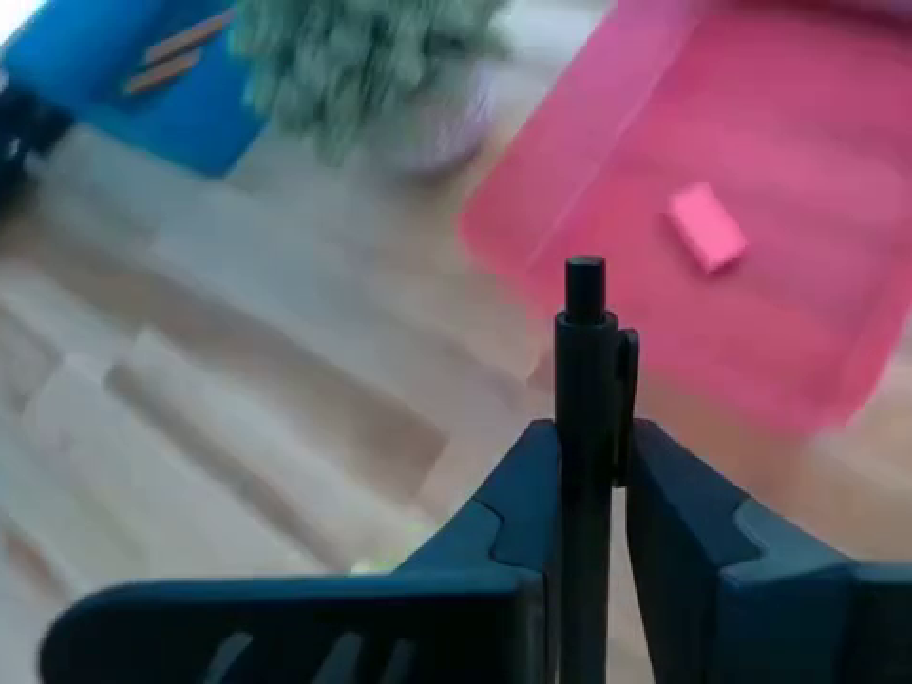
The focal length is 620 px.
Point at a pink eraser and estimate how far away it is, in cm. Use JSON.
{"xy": [709, 230], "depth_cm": 32.0}
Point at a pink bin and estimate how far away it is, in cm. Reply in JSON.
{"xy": [823, 105], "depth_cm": 34.4}
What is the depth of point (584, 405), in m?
0.10
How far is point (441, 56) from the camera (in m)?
0.30
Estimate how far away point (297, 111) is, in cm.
30.9
